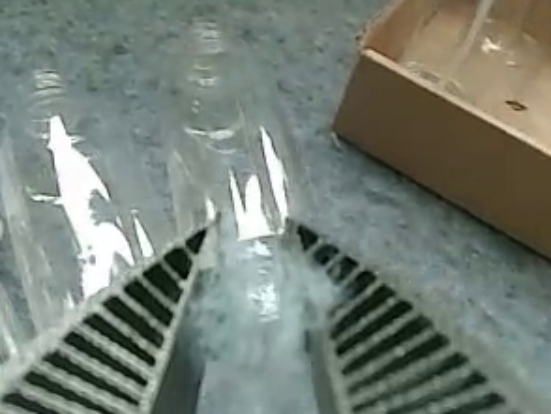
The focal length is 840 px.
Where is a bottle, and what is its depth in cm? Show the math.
Location: (85, 214)
Edges: (6, 211), (140, 170)
Apparent size = √((140 − 6)² + (211 − 170)²) = 140 px
Real size ≈ 4.6 cm
Distance from the camera = focal length × real size / apparent size = 840 × 4.6 / 140 = 27.6 cm
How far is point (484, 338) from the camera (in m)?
0.272
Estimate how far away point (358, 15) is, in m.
0.395
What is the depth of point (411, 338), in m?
0.104
